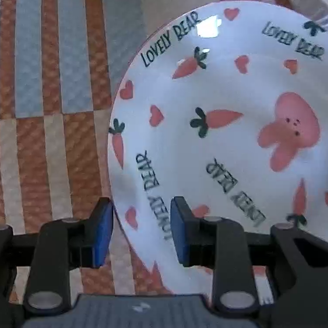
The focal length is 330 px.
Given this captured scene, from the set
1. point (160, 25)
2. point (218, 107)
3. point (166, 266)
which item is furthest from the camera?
point (160, 25)

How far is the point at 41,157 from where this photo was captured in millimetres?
203

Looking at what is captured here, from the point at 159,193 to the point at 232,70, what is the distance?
9.7 centimetres

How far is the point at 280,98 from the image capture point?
21.5 centimetres

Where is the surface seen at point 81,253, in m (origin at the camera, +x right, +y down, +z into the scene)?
(-0.025, 0.028, 0.096)

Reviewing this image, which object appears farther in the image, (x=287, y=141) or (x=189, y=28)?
(x=287, y=141)

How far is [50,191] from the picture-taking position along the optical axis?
0.20m

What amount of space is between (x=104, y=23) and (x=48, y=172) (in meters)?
0.11

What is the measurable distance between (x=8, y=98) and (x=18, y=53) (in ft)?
0.11

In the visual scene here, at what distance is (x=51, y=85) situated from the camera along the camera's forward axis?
20.9 centimetres

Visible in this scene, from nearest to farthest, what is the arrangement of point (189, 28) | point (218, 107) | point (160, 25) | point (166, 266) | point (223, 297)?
point (223, 297), point (166, 266), point (189, 28), point (218, 107), point (160, 25)

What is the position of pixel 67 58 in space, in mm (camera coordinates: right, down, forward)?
(-67, -73, 213)

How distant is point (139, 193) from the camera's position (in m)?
0.16

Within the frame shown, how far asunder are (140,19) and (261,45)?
0.295ft

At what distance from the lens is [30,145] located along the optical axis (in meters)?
0.20

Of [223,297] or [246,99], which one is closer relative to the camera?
[223,297]

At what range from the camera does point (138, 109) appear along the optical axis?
170mm

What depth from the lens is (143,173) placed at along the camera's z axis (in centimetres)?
16.5

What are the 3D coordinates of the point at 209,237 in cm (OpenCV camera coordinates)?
(1.5, 2.3, 10.2)

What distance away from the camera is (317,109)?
0.716 feet

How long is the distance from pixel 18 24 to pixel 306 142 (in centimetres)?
22.4

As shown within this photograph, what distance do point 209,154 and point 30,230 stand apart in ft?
0.40
